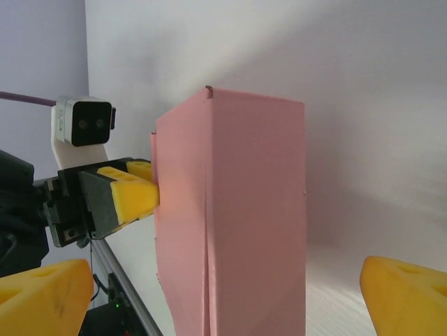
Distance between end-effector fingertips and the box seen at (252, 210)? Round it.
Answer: 2 cm
